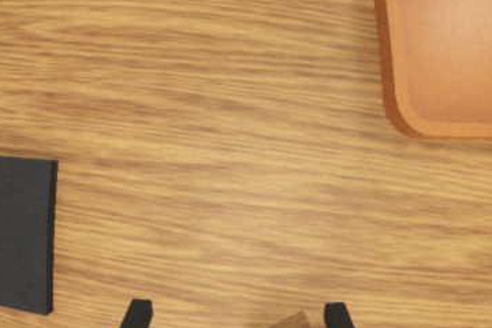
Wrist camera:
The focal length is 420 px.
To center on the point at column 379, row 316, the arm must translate right.
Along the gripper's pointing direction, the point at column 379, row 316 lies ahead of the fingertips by 2.1 cm.
